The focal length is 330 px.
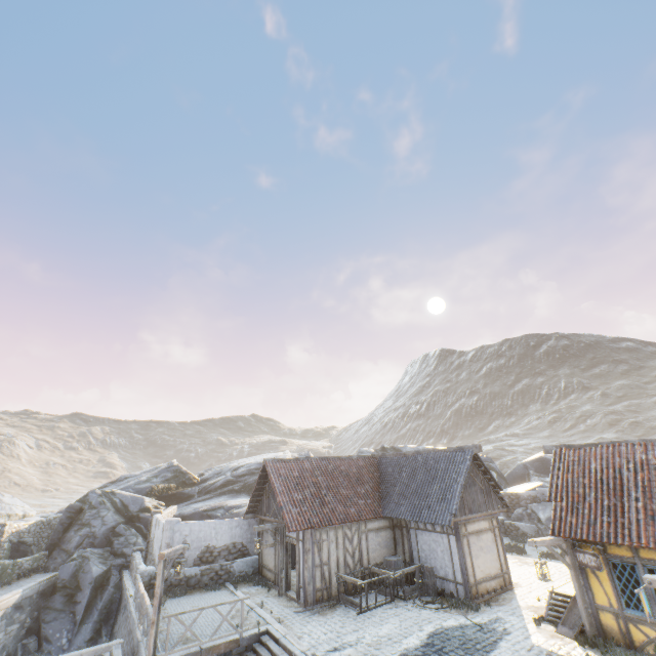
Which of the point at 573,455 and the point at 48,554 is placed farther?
the point at 48,554

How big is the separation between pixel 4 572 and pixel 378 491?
22720 mm

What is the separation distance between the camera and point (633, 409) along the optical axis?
62969 millimetres

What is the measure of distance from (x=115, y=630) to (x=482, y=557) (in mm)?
19627

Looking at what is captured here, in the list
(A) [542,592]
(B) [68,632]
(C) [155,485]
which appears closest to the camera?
(A) [542,592]

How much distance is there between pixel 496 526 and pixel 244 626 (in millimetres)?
11829

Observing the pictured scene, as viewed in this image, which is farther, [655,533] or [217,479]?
[217,479]

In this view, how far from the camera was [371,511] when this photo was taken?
1709 centimetres

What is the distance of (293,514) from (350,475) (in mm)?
4803

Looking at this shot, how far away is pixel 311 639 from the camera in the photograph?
450 inches

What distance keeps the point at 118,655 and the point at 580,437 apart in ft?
232

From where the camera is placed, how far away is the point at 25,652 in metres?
17.7

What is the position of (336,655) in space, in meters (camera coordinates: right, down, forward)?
(0.28, 10.34, 10.36)

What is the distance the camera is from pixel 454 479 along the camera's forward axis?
1549cm

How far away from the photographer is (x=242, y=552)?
1869 centimetres

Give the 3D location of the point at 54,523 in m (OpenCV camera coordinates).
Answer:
(-20.99, 15.00, 25.20)

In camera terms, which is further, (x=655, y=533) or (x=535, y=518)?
(x=535, y=518)

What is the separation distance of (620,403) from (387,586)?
7842 centimetres

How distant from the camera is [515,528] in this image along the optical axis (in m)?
24.1

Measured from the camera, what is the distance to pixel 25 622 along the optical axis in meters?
18.0

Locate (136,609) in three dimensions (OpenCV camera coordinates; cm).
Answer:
(-816, 1201, 1400)

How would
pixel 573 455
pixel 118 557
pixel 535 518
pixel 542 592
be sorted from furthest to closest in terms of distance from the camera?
pixel 535 518 > pixel 118 557 > pixel 542 592 > pixel 573 455

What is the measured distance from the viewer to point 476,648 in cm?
1034
